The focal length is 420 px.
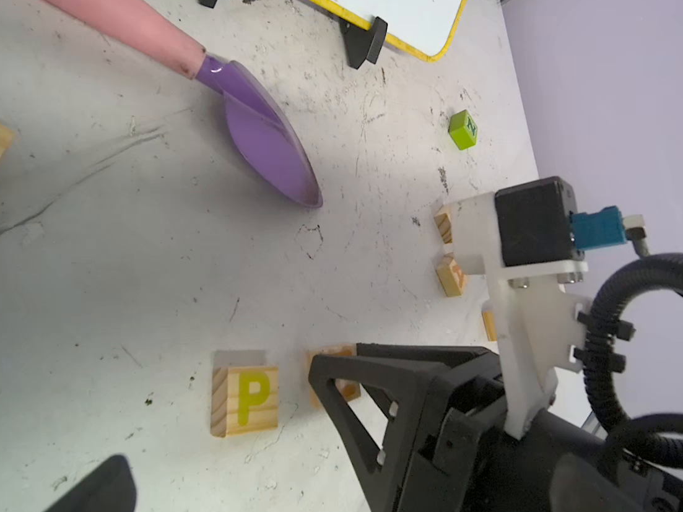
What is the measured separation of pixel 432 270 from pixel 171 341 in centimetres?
25.3

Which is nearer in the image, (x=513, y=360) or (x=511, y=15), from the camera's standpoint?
(x=513, y=360)

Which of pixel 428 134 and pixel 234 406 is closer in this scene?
pixel 234 406

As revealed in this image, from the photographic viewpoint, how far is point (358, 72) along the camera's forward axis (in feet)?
1.170

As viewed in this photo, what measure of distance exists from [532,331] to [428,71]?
37.5 cm

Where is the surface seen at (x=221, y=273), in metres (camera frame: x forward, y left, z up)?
(0.226, 0.064, -0.009)

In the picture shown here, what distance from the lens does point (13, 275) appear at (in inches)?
6.31

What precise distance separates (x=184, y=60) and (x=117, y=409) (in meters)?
0.151

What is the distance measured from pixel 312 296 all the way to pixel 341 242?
1.92 inches

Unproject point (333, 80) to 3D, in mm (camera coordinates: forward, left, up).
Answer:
(329, 6, 131)

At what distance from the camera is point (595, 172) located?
689 mm

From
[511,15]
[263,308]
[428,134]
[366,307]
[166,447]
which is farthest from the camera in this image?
[511,15]

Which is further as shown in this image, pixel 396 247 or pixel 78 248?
pixel 396 247

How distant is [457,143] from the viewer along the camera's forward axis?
474 millimetres

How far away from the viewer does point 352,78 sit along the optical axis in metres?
0.349

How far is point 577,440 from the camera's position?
157 mm

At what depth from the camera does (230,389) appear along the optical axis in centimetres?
20.0

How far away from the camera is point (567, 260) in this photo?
0.489ft

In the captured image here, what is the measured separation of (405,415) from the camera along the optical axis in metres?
0.172

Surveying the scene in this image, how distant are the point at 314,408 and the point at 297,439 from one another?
2.0 cm

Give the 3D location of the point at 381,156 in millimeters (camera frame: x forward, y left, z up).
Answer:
(360, -35, 81)

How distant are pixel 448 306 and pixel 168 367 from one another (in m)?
0.271

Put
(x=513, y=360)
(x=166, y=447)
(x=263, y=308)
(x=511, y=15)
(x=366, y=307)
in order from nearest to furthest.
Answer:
(x=513, y=360), (x=166, y=447), (x=263, y=308), (x=366, y=307), (x=511, y=15)
